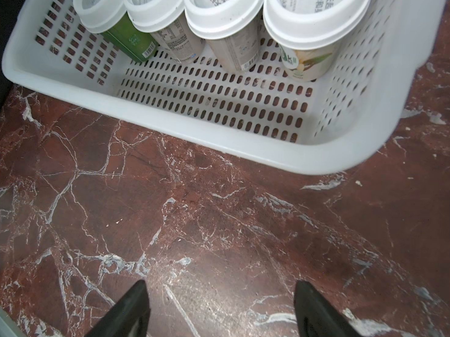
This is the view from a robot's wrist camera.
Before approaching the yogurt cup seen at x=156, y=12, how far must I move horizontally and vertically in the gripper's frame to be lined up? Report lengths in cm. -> 6.1 centimetres left, 12.9 centimetres up
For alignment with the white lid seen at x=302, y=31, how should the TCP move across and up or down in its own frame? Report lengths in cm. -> 5.6 centimetres right, 10.7 centimetres up
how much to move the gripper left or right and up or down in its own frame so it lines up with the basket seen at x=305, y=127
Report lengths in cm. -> 8.2 centimetres right, 3.6 centimetres up
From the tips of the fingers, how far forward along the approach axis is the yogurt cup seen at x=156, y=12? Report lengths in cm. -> 17.1 centimetres
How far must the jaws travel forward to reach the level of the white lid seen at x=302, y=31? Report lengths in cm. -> 10.7 centimetres
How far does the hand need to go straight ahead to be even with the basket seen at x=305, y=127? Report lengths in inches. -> 5.4 inches
